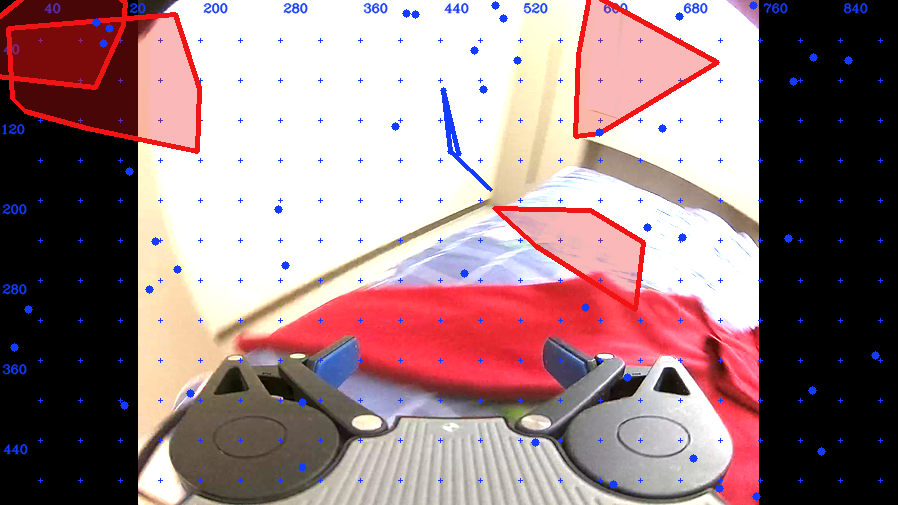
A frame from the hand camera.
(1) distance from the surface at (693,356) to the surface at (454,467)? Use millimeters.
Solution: 314 mm
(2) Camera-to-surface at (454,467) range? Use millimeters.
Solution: 47 mm
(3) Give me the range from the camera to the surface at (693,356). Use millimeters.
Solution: 218 mm
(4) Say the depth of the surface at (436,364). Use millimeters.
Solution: 201 mm
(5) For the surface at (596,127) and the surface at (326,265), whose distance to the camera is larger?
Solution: the surface at (596,127)
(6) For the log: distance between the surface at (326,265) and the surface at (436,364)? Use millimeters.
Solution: 973 mm
